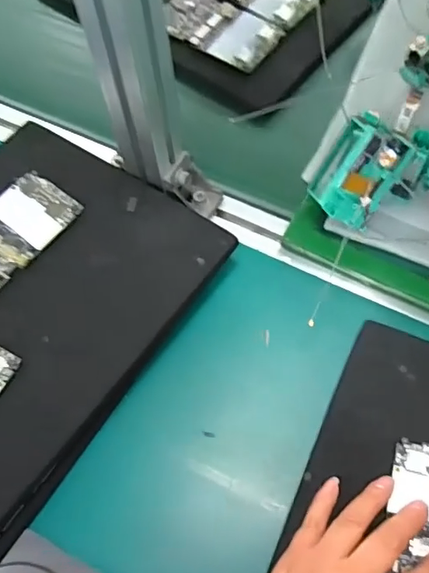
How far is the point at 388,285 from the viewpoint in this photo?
0.420 metres

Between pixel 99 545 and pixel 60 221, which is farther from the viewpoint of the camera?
pixel 60 221

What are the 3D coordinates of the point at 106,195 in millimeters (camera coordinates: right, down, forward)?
(-95, -72, 455)

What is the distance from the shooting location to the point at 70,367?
1.223 ft

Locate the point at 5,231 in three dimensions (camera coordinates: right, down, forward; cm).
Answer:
(-17.8, -4.1, 43.6)

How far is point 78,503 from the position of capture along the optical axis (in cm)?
35.2

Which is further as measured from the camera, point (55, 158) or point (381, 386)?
point (55, 158)

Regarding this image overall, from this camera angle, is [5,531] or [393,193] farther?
[393,193]

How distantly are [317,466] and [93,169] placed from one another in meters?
0.318

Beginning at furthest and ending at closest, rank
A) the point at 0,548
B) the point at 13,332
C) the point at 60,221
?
the point at 60,221 > the point at 13,332 > the point at 0,548

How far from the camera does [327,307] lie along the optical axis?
419 millimetres

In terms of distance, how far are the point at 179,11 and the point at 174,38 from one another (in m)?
0.036

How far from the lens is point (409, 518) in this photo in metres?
0.297

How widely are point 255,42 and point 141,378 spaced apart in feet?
1.235

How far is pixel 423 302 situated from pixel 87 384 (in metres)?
0.277

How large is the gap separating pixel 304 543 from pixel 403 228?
266mm

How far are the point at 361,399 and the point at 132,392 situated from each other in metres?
0.178

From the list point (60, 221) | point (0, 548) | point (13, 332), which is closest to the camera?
point (0, 548)

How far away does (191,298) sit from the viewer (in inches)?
16.21

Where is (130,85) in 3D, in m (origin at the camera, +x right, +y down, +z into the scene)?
(-0.059, -0.132, 0.381)

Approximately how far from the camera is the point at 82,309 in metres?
0.400

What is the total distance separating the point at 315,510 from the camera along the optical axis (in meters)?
0.308

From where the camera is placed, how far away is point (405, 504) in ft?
1.036
